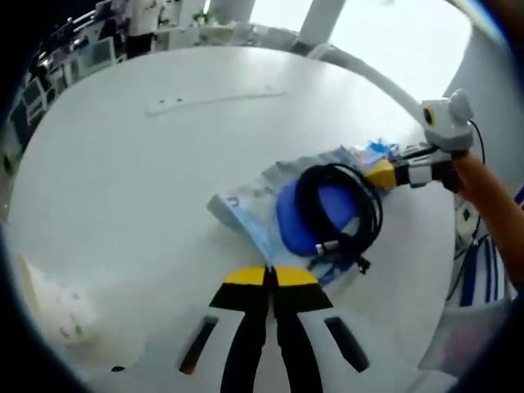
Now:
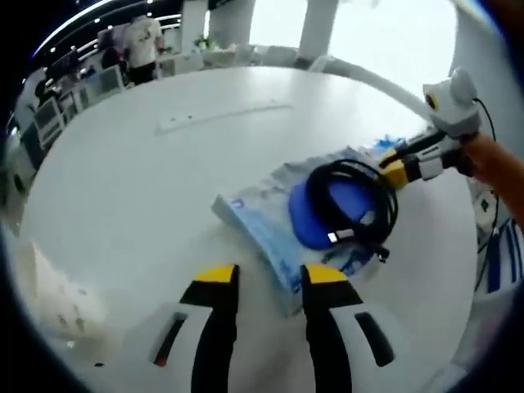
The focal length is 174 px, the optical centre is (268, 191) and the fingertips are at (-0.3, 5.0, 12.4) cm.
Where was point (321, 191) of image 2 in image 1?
[310, 196]
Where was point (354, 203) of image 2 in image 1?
[340, 209]
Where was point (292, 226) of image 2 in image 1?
[279, 229]
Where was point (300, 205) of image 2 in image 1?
[289, 209]
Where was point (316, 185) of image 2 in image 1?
[306, 189]
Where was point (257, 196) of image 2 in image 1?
[250, 196]
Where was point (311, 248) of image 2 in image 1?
[297, 254]
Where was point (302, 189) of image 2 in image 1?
[292, 191]
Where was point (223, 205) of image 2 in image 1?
[219, 205]
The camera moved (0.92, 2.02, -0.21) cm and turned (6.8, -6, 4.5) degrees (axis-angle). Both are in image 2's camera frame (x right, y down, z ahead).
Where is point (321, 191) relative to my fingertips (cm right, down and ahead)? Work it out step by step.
Match in image 1: (310, 196)
Lens distortion: small
Corrected for the turn = (310, 196) rotated by (-6.8, 6, -4.5) degrees = (331, 213)
Parallax in y = 213 - 191 = 22 px
Pixels from centre = 213 - 191 = 22 px
Depth = (focal length · move down - pixels from centre · move ahead) / parallax = (174 · 2.02 - 22 · (-0.21)) / 22 = (351.48 - (-4.62)) / 22 = 356.1 / 22 = 16.2 cm
Right of the camera = (x - centre x) · depth / focal length = (321 - 268) · 16.2 / 174 = 4.9 cm
Down from the camera = (y - centre y) · depth / focal length = (191 - 191) · 16.2 / 174 = 0.0 cm
Offset = (right, down, depth) - fingertips = (4.9, 0.0, 16.2) - (-0.3, 5.0, 12.4) = (5.2, -5.0, 3.8) cm
Between the fingers? no
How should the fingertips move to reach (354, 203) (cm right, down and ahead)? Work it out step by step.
Match in image 1: (340, 209)
Lens distortion: small
Corrected for the turn = (340, 209) rotated by (-6.8, 6, -4.5) degrees = (366, 225)
Parallax in y = 225 - 203 = 22 px
Pixels from centre = 225 - 191 = 34 px
Depth = (focal length · move down - pixels from centre · move ahead) / parallax = (174 · 2.02 - 34 · (-0.21)) / 22 = (351.48 - (-7.14)) / 22 = 358.62 / 22 = 16.3 cm
Right of the camera ≈ 8.8 cm
Down from the camera ≈ 1.2 cm
Offset = (right, down, depth) - fingertips = (8.8, 1.2, 16.3) - (-0.3, 5.0, 12.4) = (9.1, -3.8, 3.9) cm
Between the fingers? no
